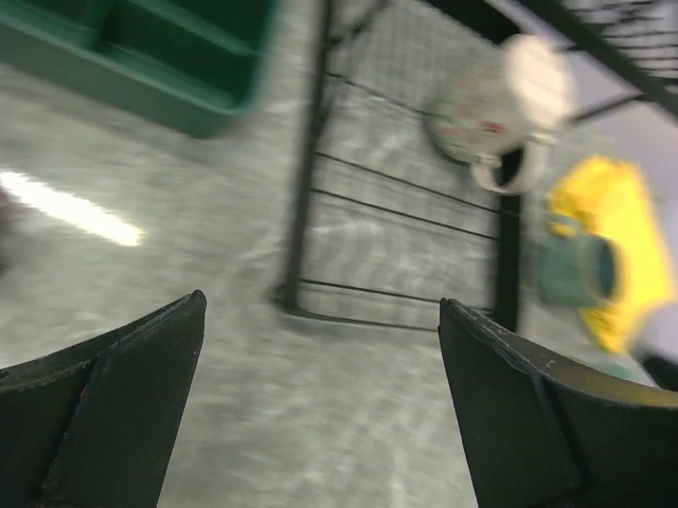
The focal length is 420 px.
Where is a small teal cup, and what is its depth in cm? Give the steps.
Location: (577, 270)
Opposite edges: (539, 255), (619, 275)
Apparent size = √((619 - 539)² + (275 - 255)²) = 82 px
Real size ≈ 11.3 cm
Depth = focal length · real size / apparent size = 420 · 11.3 / 82 = 57.9 cm
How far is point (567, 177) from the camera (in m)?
0.667
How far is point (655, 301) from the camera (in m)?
0.707
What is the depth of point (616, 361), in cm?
68.7
